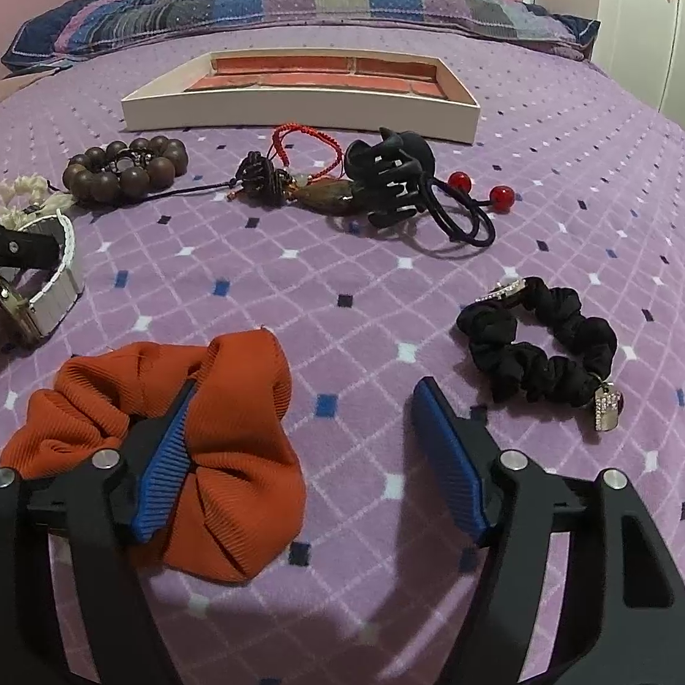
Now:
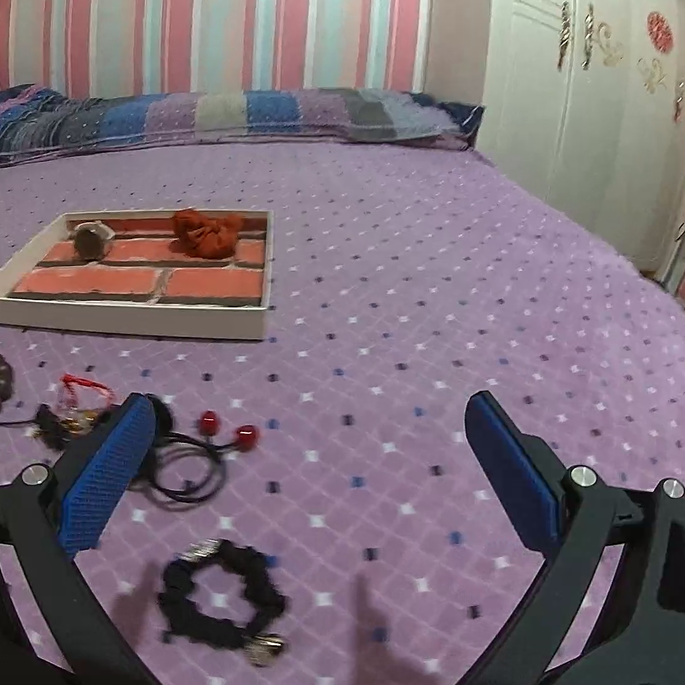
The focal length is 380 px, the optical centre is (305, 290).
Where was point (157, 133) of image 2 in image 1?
[275, 13]
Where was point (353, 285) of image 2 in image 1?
[532, 123]
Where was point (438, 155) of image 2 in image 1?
[559, 59]
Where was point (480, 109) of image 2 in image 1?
[595, 23]
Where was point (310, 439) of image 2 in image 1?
[554, 213]
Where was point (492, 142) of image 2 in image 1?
[606, 57]
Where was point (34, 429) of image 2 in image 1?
[229, 191]
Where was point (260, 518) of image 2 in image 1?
[543, 268]
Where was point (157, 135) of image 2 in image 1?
[276, 15]
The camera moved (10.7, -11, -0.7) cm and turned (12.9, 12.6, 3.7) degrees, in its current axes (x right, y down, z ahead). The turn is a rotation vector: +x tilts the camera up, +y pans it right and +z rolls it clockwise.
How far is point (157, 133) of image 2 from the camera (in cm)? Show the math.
In image 1: (275, 13)
Lens distortion: too large to triangulate
Depth by eye ≈ 104.8 cm
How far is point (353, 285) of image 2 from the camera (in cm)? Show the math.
In image 1: (532, 123)
Lens distortion: too large to triangulate
Depth by eye ≈ 42.3 cm
